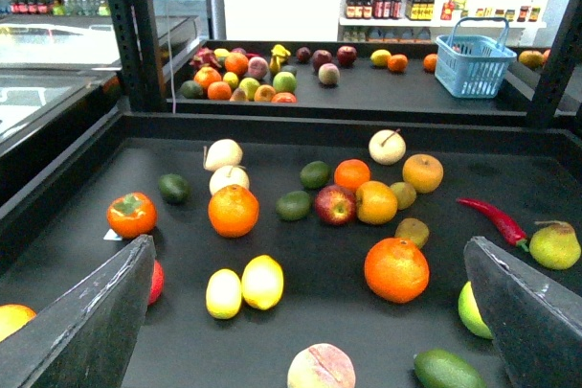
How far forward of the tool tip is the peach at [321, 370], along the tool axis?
around 19.8 cm
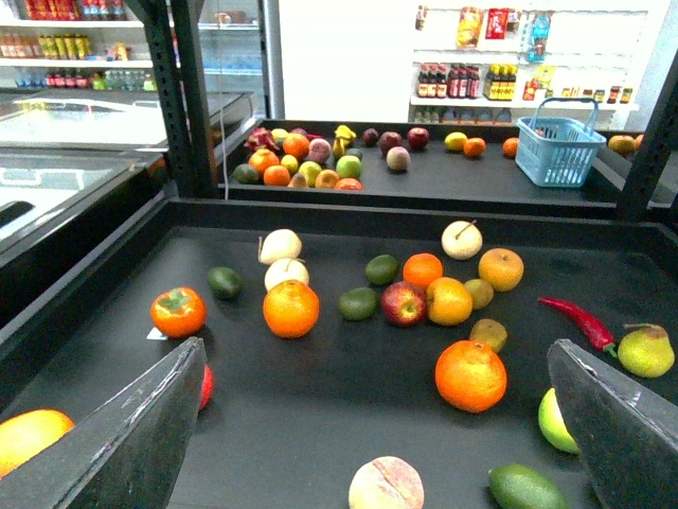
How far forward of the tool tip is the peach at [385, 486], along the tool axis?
around 19.9 cm
